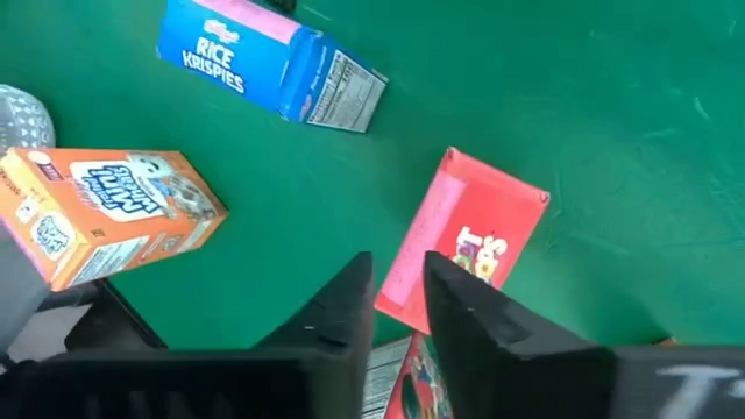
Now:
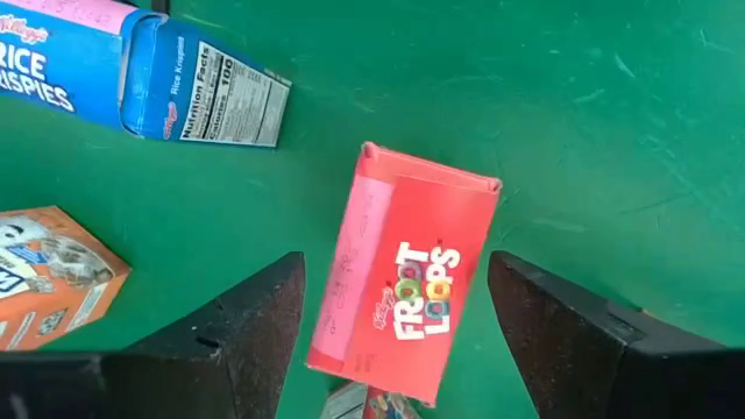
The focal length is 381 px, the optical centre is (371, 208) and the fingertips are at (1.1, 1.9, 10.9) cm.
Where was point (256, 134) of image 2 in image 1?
[354, 121]
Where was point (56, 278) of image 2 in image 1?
[179, 210]
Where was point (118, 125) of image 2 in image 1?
[272, 109]
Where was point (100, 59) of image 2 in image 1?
[271, 60]
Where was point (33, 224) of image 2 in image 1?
[164, 163]
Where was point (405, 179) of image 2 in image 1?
[475, 181]
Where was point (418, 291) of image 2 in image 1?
[469, 266]
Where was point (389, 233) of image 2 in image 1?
[455, 218]
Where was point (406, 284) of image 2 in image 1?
[461, 259]
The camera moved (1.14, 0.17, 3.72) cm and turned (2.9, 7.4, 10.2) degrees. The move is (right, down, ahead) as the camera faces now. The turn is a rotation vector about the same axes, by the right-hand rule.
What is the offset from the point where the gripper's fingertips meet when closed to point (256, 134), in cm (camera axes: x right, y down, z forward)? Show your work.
Match in image 1: (354, 121)
Lens distortion: small
With the camera's turn undone = (354, 121) rotated by (-2.9, -7.4, -10.2) degrees = (291, 149)
Shift in x = 291 - 256 = 35 px
Pixels from centre = 291 - 371 = -80 px
Depth = (focal length * move right - pixels from centre * move ahead) / shift = (381 * 1.14 - (-80) * 3.72) / 35 = (434.34 - (-297.6)) / 35 = 731.94 / 35 = 20.9 cm
Right of the camera = (x - centre x) * depth / focal length = (256 - 371) * 20.9 / 381 = -6.3 cm
Down from the camera = (y - centre y) * depth / focal length = (134 - 208) * 20.9 / 381 = -4.1 cm
From the fingertips = (right, down, depth) - fingertips = (-6.3, -4.1, 20.9) - (1.1, 1.9, 10.9) = (-7.4, -6.0, 10.0) cm
Would the fingertips close on that exact spot? no
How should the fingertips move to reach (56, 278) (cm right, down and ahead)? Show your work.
Match in image 1: (179, 210)
Lens distortion: small
With the camera's turn undone = (179, 210) rotated by (-2.9, -7.4, -10.2) degrees = (117, 272)
Shift in x = 117 - 56 = 61 px
Pixels from centre = 117 - 371 = -254 px
Depth = (focal length * move right - pixels from centre * move ahead) / shift = (381 * 1.14 - (-254) * 3.72) / 61 = (434.34 - (-944.88)) / 61 = 1379.22 / 61 = 22.6 cm
Right of the camera ~ -19.0 cm
Down from the camera ~ 4.3 cm
From the fingertips = (right, down, depth) - fingertips = (-19.0, 4.3, 22.6) - (1.1, 1.9, 10.9) = (-20.1, 2.4, 11.7) cm
Would the fingertips close on that exact spot? no
